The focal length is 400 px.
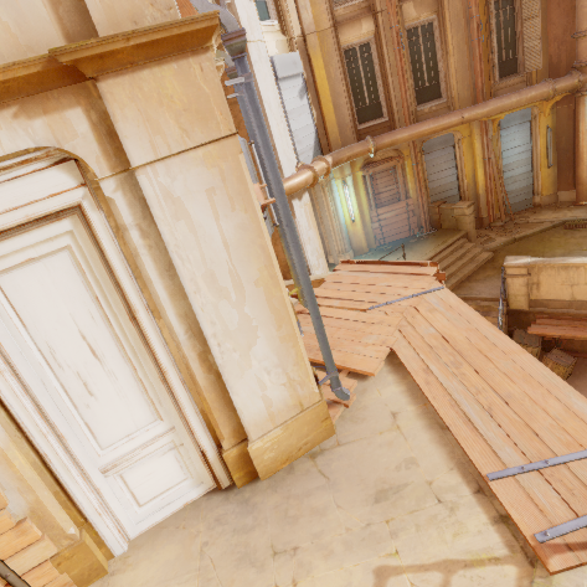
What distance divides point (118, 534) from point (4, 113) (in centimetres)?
433

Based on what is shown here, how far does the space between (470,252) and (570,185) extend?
5.50 meters

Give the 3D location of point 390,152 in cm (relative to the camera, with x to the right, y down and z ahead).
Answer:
(356, -530, 1471)

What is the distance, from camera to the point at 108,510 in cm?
442

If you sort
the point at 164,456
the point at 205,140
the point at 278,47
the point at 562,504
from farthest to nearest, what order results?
the point at 278,47, the point at 164,456, the point at 562,504, the point at 205,140

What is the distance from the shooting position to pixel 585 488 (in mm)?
3804

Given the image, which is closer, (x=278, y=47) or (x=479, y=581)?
(x=479, y=581)

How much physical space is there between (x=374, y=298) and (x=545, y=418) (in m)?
3.60

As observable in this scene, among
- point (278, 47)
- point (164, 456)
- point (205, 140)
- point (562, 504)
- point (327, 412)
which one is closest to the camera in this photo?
point (205, 140)

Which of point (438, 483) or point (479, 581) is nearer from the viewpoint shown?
point (479, 581)

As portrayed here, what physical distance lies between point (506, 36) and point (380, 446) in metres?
15.8

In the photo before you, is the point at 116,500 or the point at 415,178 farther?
the point at 415,178

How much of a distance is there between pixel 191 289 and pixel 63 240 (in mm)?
1209

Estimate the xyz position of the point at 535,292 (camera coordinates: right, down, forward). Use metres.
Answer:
(6.72, -0.08, 11.49)

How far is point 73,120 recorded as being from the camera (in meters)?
3.03

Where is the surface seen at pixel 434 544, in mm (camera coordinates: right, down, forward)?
(1267, 2256, 3802)

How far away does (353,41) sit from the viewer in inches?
517

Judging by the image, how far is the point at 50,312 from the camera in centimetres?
356

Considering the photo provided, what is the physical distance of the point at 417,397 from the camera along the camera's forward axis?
17.6 feet

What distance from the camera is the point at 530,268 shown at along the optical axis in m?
11.2

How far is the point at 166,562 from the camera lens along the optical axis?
168 inches

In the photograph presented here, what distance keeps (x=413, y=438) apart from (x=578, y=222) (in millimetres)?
13797

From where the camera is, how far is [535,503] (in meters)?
3.81
